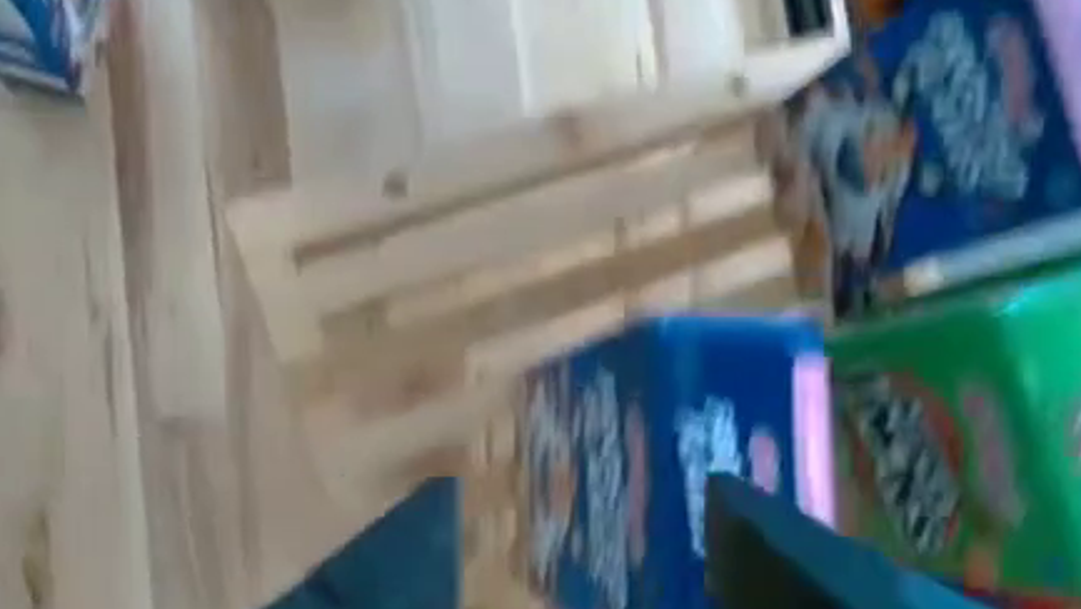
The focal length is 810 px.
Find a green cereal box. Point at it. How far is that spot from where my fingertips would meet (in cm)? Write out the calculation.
Where the fingertips would meet: at (598, 506), depth ≈ 10.9 cm
Green cereal box: at (1017, 482), depth ≈ 19.7 cm
Ahead = object depth - fingertip depth = 19.7 - 10.9 = 8.8 cm
Right of the fingertips ≈ 11.1 cm
Down from the fingertips ≈ 1.0 cm
Total distance = sqrt(ahead^2 + right^2 + down^2) = sqrt(8.8^2 + 11.1^2 + 1.0^2) = 14.2 cm
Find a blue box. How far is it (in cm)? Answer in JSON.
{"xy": [685, 400], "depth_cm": 12.3}
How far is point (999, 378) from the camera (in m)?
0.19
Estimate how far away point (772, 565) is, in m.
0.08
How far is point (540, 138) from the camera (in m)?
0.29
